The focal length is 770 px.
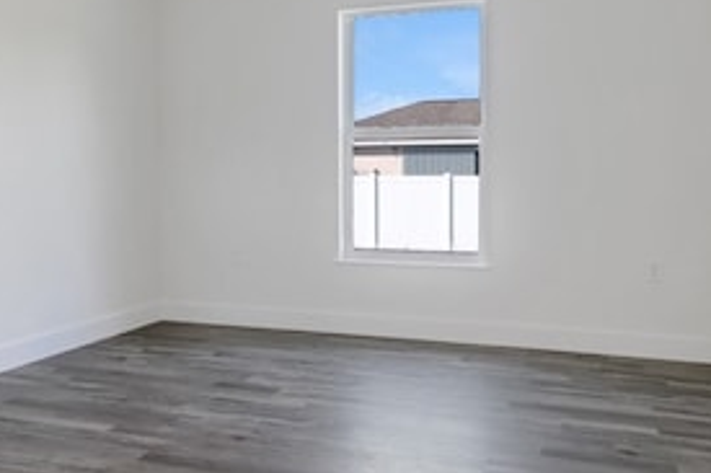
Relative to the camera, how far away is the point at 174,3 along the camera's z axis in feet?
17.3

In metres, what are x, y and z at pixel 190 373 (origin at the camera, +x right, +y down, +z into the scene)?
(-0.87, 0.71, 3.96)

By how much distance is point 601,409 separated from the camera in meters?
3.42

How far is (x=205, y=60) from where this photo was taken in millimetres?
5224

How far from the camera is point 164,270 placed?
5.42 m

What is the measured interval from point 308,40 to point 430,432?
9.41 feet

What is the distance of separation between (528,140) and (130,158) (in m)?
2.58

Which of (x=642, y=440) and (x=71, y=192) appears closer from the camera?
(x=642, y=440)

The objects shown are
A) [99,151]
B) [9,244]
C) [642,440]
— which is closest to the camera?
[642,440]

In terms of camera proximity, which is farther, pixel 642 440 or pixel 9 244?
pixel 9 244

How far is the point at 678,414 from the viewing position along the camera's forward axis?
11.0 feet

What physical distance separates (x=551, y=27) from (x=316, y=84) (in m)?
1.49

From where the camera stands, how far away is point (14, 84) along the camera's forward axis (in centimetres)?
402

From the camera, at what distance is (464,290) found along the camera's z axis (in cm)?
477

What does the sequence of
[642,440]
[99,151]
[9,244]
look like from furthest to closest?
1. [99,151]
2. [9,244]
3. [642,440]

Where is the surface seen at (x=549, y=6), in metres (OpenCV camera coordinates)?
(1.11, -1.34, 4.50)

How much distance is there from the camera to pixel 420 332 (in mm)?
4859

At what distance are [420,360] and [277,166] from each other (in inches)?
66.0

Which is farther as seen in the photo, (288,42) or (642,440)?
(288,42)

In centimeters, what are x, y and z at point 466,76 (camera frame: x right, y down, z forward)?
(67, -100, 479)

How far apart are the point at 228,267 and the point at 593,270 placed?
93.1 inches

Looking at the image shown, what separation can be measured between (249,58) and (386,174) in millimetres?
1214

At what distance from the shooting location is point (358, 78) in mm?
5050
